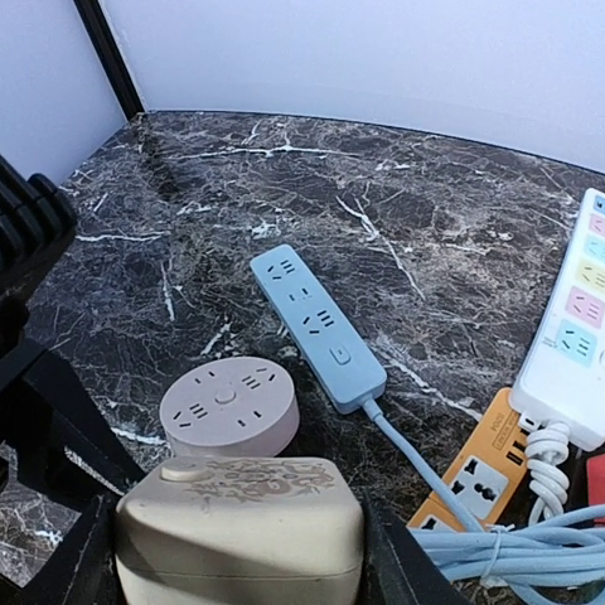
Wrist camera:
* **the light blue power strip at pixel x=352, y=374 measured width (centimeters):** 4.6
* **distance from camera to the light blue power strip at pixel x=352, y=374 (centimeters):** 31.6
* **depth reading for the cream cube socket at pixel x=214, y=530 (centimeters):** 7.9
